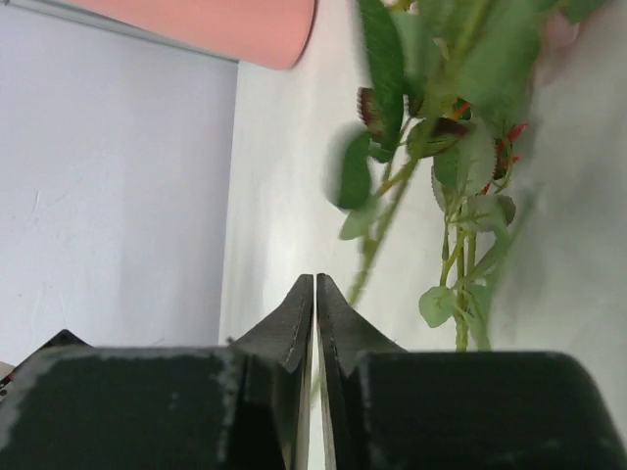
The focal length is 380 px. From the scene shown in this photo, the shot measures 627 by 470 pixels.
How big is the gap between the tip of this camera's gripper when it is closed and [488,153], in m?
0.087

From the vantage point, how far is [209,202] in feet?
2.618

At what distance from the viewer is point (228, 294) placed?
2.389 feet

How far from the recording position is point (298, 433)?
0.064 meters

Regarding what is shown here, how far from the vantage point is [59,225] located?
2.255ft

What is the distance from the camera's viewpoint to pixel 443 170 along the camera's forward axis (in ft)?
0.543

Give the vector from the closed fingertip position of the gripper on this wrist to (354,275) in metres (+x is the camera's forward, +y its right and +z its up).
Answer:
(0.182, 0.032, -0.016)

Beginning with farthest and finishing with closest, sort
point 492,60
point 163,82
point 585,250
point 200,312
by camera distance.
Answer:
point 200,312
point 163,82
point 585,250
point 492,60

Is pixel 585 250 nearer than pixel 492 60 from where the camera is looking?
No

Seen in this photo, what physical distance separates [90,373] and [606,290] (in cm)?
18.7

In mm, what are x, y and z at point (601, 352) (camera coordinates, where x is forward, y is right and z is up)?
(157, 118, -48)

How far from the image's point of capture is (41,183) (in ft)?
2.189

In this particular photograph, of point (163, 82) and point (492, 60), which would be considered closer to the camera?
point (492, 60)

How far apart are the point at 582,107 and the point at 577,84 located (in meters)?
0.011

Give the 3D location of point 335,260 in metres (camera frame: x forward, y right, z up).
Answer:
(0.364, 0.017, -0.022)

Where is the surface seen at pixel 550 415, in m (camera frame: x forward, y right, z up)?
(0.030, 0.018, -0.014)

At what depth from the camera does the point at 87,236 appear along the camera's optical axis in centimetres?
70.9

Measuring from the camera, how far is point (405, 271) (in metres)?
0.273

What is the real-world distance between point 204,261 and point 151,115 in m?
0.308

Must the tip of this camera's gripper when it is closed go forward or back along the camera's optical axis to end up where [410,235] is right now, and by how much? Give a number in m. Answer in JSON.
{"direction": "forward", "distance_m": 0.119}

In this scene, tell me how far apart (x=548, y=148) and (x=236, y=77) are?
72.7cm

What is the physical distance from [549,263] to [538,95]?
8.4 centimetres

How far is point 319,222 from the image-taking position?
1.308 ft

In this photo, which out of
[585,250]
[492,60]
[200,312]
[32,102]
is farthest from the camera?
[200,312]

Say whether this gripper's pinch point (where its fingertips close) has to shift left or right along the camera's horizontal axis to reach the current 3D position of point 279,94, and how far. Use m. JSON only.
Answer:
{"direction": "left", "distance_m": 0.052}

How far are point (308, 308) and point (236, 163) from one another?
66.2 cm

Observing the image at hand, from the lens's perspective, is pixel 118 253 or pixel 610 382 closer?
pixel 610 382
